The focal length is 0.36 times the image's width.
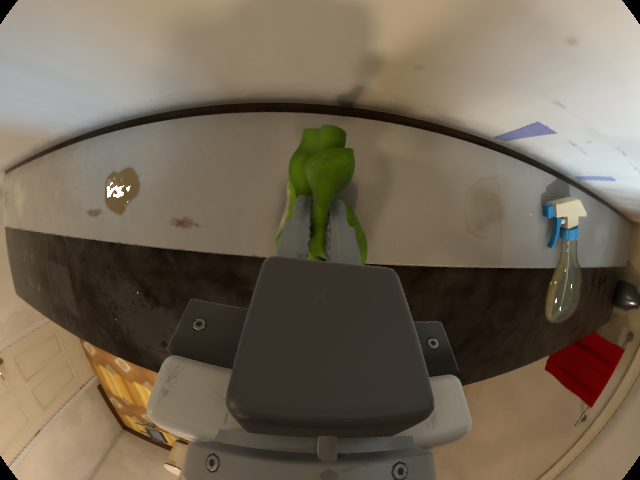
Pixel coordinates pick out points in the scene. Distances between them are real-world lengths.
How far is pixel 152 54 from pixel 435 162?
0.284 m

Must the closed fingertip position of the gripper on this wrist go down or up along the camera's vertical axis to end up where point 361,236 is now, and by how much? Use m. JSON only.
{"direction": "down", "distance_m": 0.021}

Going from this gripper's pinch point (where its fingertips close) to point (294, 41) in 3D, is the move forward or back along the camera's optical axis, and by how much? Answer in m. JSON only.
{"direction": "back", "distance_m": 0.055}

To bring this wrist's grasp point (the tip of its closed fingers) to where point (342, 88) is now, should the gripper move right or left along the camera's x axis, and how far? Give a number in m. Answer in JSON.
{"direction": "right", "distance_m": 0.021}

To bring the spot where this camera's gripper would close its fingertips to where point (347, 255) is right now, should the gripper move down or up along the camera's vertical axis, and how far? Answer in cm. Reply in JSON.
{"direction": "down", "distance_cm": 3.1}

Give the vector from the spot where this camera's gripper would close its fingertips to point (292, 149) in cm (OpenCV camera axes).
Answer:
(-2.7, -6.7, 5.3)

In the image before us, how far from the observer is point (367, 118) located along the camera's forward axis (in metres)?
0.223

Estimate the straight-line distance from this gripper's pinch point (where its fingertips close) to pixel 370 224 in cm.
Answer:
8.6

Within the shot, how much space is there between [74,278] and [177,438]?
255.6 cm

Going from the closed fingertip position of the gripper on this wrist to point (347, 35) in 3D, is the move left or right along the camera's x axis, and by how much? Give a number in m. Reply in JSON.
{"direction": "right", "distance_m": 0.017}

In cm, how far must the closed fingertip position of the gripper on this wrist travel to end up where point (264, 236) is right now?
9.0

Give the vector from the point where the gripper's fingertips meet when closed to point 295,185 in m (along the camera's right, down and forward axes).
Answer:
(-0.018, -0.017, 0.000)

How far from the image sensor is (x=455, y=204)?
0.767 feet

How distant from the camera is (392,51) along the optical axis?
0.113 m

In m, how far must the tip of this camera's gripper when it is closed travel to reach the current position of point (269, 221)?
0.082

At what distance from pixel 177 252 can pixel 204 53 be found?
0.704ft

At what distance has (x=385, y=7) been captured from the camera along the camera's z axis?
0.073 metres

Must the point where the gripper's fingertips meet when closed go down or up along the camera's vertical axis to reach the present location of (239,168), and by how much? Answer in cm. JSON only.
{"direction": "up", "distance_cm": 5.0}

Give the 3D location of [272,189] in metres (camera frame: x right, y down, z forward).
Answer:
(-0.048, -0.051, 0.226)

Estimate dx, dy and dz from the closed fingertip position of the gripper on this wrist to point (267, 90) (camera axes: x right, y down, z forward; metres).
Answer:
(-0.051, -0.122, 0.023)
